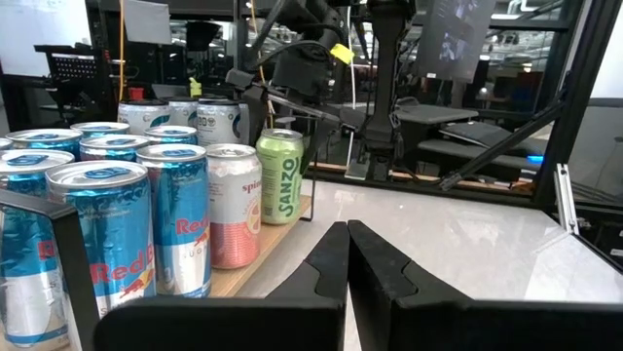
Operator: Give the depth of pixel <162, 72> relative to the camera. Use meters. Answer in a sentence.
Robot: I'd estimate 2.8m.
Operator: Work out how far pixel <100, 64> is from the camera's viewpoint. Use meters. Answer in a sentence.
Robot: The depth is 2.1m.
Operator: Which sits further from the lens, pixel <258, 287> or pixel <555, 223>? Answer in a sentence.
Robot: That's pixel <555, 223>.
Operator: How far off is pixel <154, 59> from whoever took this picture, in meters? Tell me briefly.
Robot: Depth: 2.8m.
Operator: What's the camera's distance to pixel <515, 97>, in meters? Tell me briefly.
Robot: 3.2m from the camera.
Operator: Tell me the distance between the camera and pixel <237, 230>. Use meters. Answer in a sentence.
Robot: I'd estimate 0.3m.
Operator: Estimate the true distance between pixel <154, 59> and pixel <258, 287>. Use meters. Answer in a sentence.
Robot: They're about 3.0m apart.
